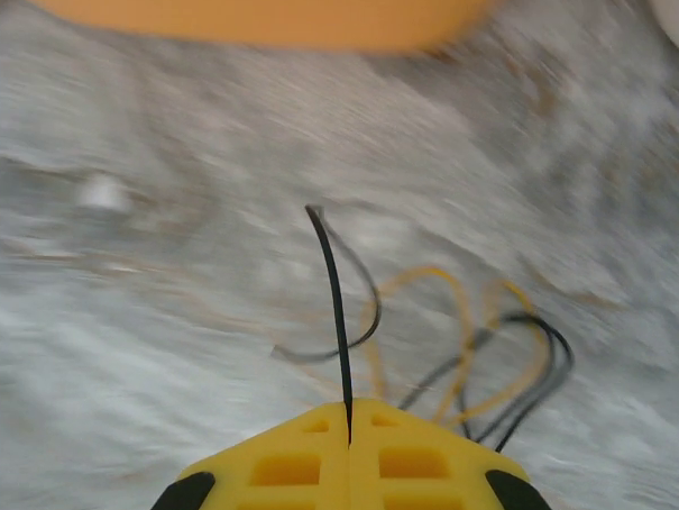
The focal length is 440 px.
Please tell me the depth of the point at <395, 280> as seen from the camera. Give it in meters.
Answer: Roughly 0.175 m
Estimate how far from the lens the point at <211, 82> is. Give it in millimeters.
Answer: Roughly 203 mm
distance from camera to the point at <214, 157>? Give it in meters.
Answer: Roughly 0.198 m
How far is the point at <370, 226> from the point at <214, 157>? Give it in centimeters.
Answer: Roughly 7.8 cm
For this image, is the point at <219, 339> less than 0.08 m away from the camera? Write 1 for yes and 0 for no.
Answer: 0
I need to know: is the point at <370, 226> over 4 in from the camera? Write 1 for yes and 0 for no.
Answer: 1
